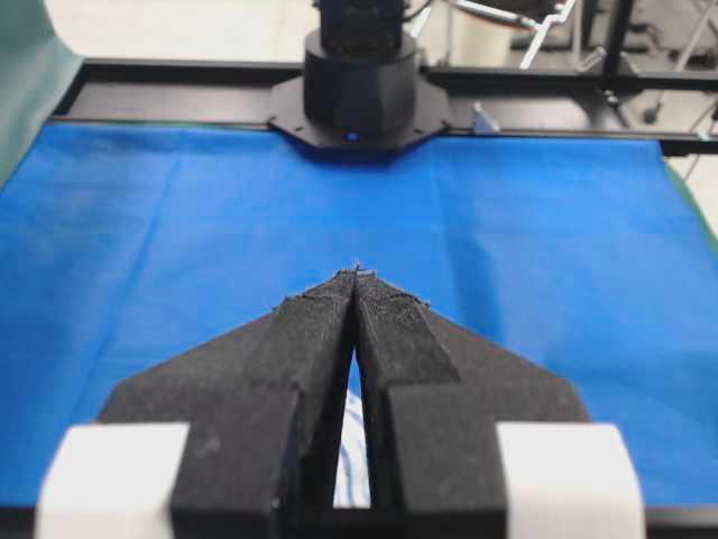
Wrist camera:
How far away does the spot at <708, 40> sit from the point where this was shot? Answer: It's 268.7 centimetres away.
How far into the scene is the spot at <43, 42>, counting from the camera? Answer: Depth: 92.2 centimetres.
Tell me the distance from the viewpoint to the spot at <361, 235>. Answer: 70.9 centimetres, roughly.
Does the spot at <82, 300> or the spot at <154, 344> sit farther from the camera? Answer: The farther one is the spot at <82, 300>.
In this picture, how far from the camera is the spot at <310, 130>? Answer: About 86.1 centimetres from the camera.
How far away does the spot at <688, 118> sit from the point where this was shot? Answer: Roughly 99.8 centimetres from the viewpoint.
